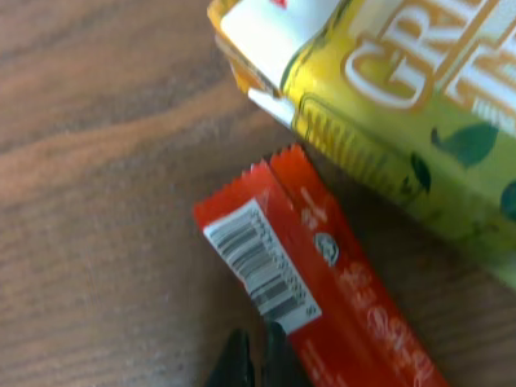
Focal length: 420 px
From the viewpoint of this photo, the barcode at (241, 234) is 10.6 cm away.
The barcode at (241, 234) measures 1.3 cm across.
The true length of the barcode at (241, 234), not its pixel size, is 3.2 cm.
The distance of the red snack packet at (272, 221) from the barcode at (241, 234) is about 0.9 cm.
From the lens, the green packet at (471, 86) is about 7.5 cm away.
